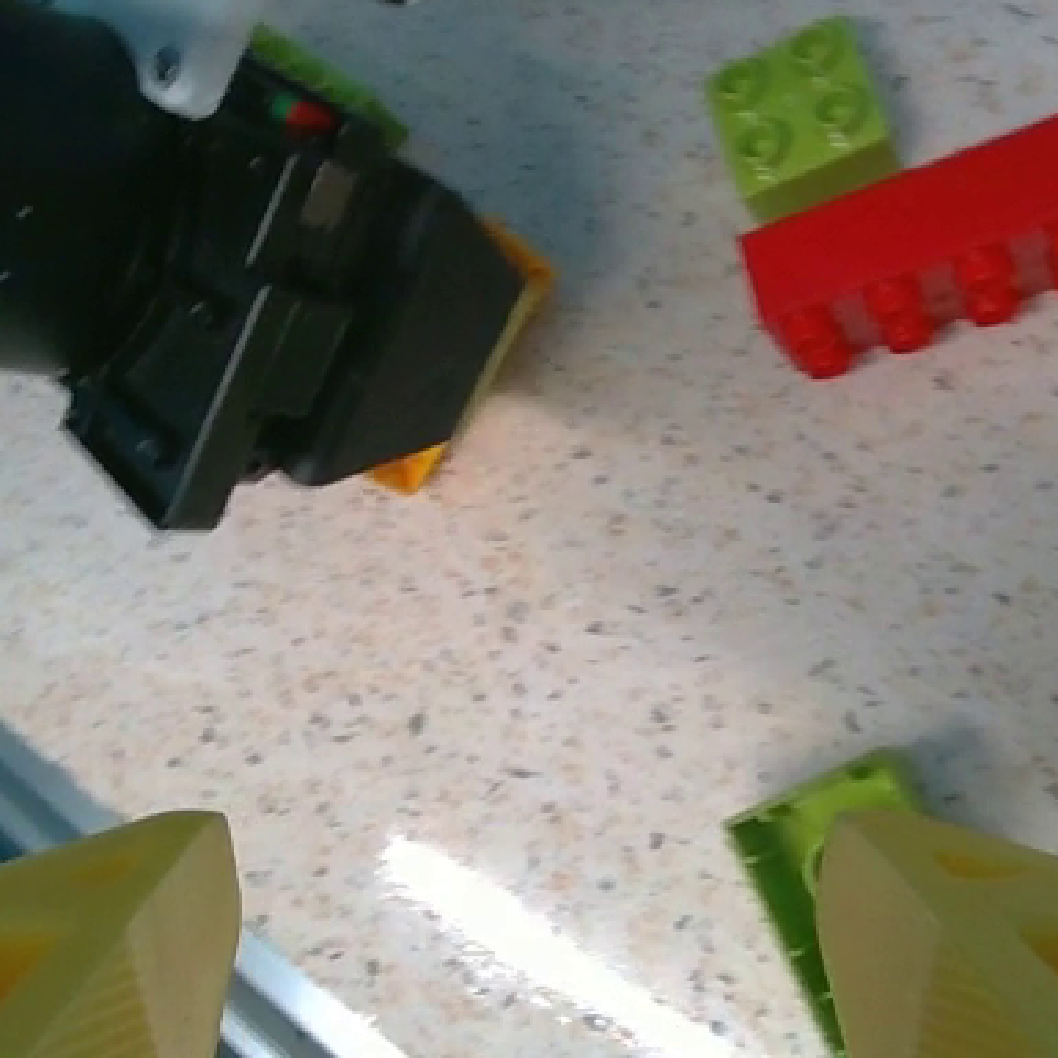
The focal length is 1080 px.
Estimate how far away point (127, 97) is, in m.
0.154
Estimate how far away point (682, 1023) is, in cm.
20.6
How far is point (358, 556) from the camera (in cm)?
26.7
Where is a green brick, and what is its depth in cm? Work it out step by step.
Location: (801, 125)
Opposite edges: (723, 151), (873, 91)
Size in pixels = sqrt((873 - 723)**2 + (151 - 91)**2) = 162 px
Physical size ~ 3.1 cm
Depth = focal length * physical size / size in pixels = 1080 * 3.1 / 162 = 20.7 cm
